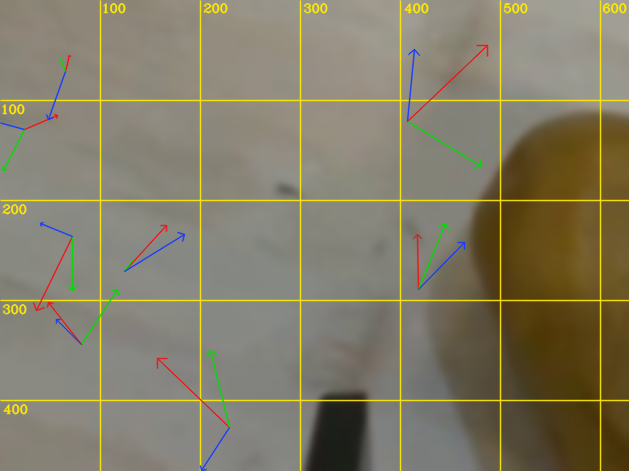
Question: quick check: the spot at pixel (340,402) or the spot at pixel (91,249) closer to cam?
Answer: The spot at pixel (340,402).

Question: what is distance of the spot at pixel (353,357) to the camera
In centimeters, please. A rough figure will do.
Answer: 27cm.

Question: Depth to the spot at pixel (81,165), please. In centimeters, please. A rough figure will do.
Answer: 29cm.

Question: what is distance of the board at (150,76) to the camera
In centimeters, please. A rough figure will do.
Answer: 29cm.

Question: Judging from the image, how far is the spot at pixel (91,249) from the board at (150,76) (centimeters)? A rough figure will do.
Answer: 4cm.

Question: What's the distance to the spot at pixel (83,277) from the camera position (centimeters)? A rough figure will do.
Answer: 28cm.

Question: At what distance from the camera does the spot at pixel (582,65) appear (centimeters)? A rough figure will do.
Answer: 28cm.

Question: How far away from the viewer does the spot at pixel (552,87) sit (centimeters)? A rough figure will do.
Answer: 28cm.

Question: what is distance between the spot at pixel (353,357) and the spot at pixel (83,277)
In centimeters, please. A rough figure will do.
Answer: 6cm.

